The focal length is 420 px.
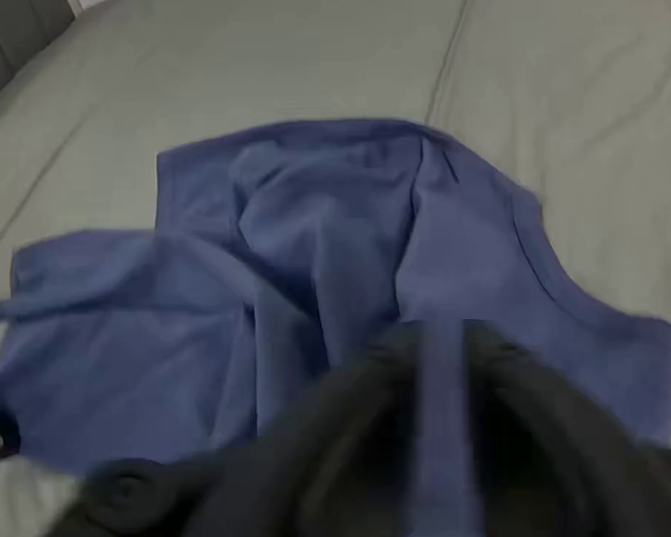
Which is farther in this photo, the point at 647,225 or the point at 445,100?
the point at 445,100

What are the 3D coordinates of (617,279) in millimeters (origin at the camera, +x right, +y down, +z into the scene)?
(173, 16, 222)

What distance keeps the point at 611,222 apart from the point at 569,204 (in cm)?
3.3

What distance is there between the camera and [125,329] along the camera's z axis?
295mm

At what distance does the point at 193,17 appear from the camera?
627mm

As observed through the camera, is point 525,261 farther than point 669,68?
No

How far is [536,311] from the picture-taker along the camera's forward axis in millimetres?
227

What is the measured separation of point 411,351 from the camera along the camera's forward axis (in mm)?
98

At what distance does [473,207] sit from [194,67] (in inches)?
17.22

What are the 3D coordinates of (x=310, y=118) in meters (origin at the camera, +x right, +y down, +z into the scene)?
(-0.027, -0.140, 0.380)

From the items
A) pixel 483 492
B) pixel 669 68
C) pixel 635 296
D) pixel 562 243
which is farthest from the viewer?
pixel 669 68

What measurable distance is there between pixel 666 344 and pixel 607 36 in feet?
1.20

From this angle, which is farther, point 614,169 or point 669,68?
point 669,68

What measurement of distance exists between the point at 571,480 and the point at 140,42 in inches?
31.96

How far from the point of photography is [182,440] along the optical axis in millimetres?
245

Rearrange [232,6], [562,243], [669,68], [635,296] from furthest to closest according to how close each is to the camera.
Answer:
[232,6], [669,68], [562,243], [635,296]

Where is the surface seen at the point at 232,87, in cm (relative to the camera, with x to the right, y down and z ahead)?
(-12.8, -20.0, 44.9)

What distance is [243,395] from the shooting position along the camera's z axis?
240 millimetres

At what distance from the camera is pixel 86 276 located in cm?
34.0

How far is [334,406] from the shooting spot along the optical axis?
82mm

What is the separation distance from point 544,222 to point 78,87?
2.400 feet

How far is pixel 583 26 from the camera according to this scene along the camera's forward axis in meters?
0.36

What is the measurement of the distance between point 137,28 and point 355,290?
29.95 inches
